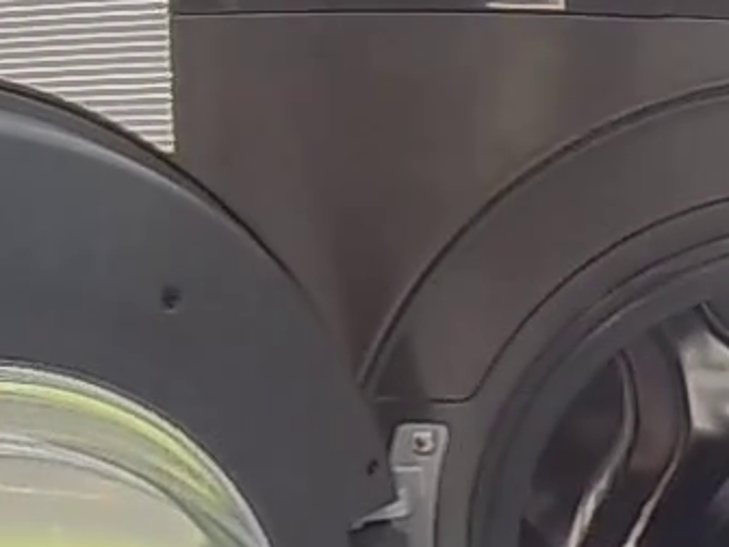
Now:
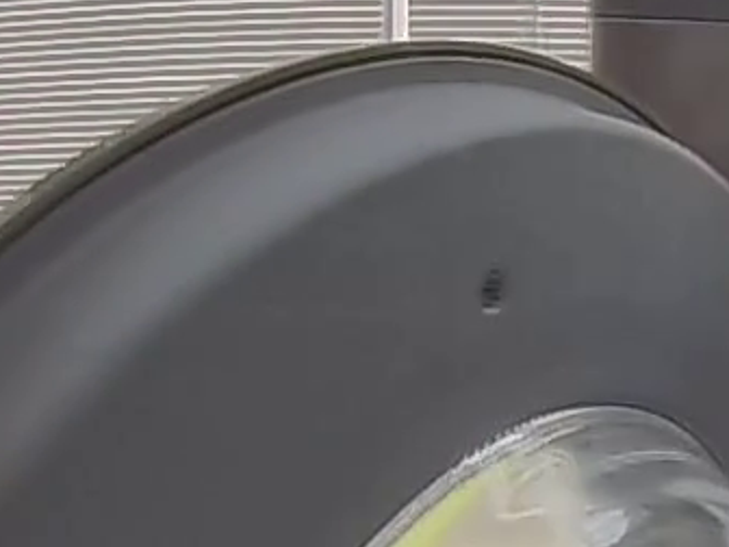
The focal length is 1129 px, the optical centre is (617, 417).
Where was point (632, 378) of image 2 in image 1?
[25, 341]
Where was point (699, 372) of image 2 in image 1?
[114, 336]
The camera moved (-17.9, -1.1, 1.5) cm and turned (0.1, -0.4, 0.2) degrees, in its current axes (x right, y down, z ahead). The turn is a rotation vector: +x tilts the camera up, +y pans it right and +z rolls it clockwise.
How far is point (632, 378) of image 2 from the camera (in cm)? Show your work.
Match in image 1: (25, 341)
Lens distortion: too large to triangulate
Depth by eye: about 29.1 cm
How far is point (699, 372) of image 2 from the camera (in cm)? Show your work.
Match in image 1: (114, 336)
Lens distortion: too large to triangulate
Depth by eye: about 32.4 cm
